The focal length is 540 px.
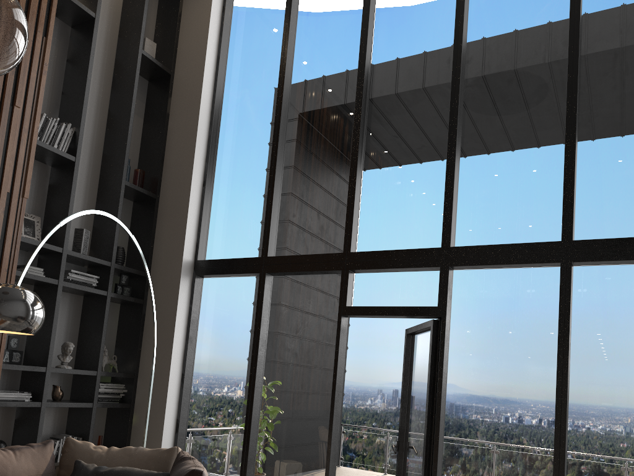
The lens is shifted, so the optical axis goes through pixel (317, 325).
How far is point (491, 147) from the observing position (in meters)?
4.24

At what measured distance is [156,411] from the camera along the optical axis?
17.1ft

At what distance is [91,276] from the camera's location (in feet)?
16.3

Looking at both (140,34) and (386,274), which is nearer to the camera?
(386,274)

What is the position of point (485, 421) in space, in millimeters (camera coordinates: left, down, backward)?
(-1238, 695, -3977)

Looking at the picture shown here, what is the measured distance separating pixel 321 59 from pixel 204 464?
4015 millimetres

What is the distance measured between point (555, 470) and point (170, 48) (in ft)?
18.0

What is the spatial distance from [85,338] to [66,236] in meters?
1.00

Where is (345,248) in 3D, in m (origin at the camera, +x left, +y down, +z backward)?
(-0.24, -0.67, -4.63)

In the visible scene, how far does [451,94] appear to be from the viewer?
14.3 ft

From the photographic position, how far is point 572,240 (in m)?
3.76

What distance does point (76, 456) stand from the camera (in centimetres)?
347

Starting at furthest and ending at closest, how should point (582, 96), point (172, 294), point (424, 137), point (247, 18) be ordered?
point (247, 18) > point (172, 294) > point (424, 137) > point (582, 96)

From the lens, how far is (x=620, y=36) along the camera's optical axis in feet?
12.8

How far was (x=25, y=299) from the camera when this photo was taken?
7.89 ft

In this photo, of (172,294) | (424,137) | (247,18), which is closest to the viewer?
(424,137)

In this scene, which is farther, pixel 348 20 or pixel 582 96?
pixel 348 20

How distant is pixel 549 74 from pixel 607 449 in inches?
109

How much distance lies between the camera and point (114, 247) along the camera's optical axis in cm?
512

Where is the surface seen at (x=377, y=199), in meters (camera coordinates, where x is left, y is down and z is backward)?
(-0.52, -1.09, -4.66)

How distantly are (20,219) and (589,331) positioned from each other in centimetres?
426

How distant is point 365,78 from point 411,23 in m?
0.60

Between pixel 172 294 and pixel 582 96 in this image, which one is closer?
pixel 582 96
